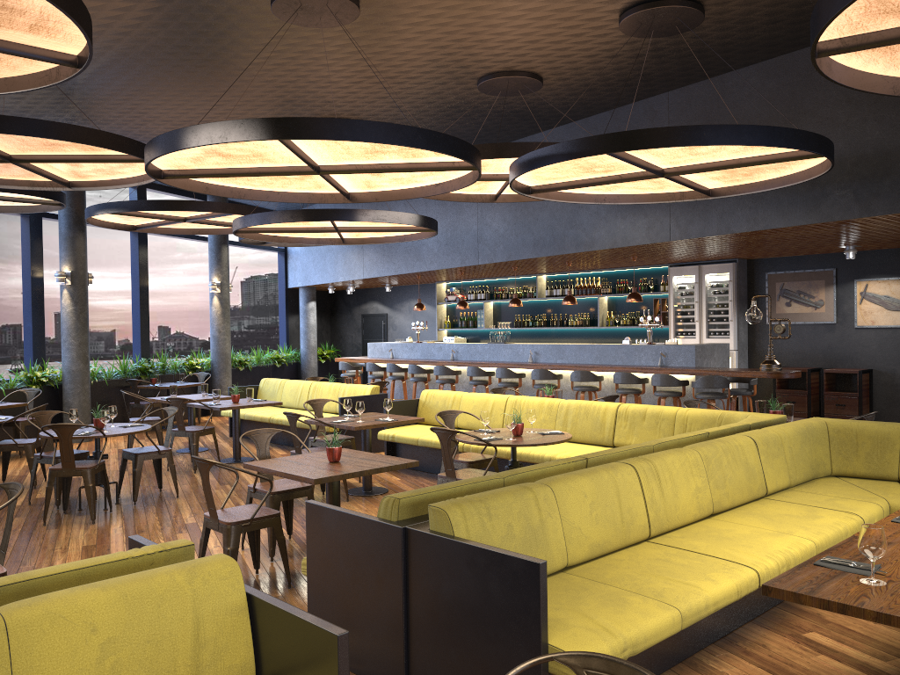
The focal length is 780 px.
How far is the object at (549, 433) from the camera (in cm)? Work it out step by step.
Opposite edges: (537, 433), (563, 432)
True size ≈ 22.0 cm
Size in pixels = √((563 - 537)² + (433 - 432)²) = 26 px
Distance = focal length × true size / size in pixels = 780 × 22.0 / 26 = 660.0 cm
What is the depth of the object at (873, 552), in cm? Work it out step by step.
Opposite edges: (872, 524), (872, 586)
True size ≈ 22.7 cm
Size in pixels = 586 - 524 = 62 px
Distance = focal length × true size / size in pixels = 780 × 22.7 / 62 = 285.6 cm
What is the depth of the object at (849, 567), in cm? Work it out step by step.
Opposite edges: (815, 562), (884, 573)
True size ≈ 27.3 cm
Size in pixels = √((884 - 815)² + (573 - 562)²) = 70 px
Distance = focal length × true size / size in pixels = 780 × 27.3 / 70 = 304.2 cm
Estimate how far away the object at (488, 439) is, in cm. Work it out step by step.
Opposite edges: (479, 440), (502, 438)
True size ≈ 20.1 cm
Size in pixels = √((502 - 479)² + (440 - 438)²) = 23 px
Distance = focal length × true size / size in pixels = 780 × 20.1 / 23 = 681.7 cm
